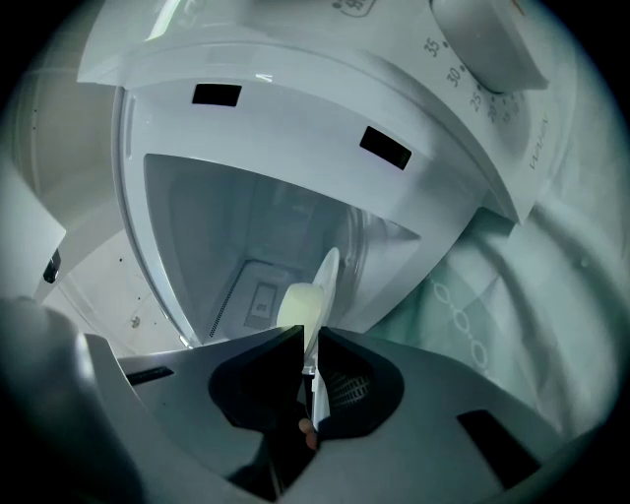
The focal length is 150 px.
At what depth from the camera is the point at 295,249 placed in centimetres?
37.4

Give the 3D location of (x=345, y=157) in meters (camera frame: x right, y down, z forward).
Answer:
(0.016, -0.049, 0.069)

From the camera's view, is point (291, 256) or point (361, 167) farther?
point (291, 256)

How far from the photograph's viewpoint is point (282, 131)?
0.062 metres

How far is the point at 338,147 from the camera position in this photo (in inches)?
2.59

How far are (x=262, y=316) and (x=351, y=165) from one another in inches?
12.78

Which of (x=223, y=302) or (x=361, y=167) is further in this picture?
(x=223, y=302)

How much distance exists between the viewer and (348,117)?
0.183 ft

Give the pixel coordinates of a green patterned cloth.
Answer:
(482, 325)

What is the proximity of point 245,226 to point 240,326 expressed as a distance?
0.700ft

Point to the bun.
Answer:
[298,305]

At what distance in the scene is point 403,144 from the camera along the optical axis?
0.060 meters

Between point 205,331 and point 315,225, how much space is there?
0.974 ft

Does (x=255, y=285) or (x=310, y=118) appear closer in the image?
(x=310, y=118)

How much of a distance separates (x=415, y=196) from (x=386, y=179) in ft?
0.078

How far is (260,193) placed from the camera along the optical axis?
0.286 m

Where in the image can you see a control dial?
[486, 40]

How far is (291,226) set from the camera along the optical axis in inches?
13.35

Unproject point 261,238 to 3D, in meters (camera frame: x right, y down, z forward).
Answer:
(-0.131, -0.034, 0.358)

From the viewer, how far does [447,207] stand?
0.080m
